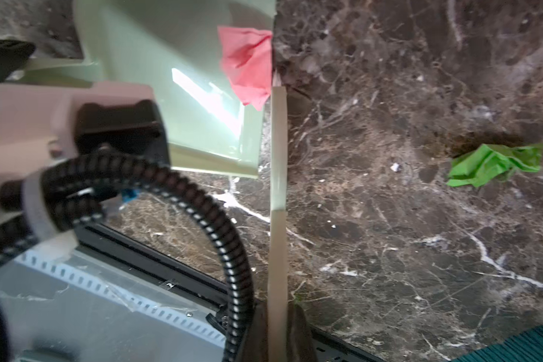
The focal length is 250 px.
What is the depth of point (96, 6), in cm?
16.3
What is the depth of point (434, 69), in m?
0.172
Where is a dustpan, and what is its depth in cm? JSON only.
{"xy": [148, 14], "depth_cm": 16.5}
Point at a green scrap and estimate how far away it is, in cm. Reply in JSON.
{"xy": [494, 161], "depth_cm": 19.2}
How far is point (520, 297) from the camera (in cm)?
29.2
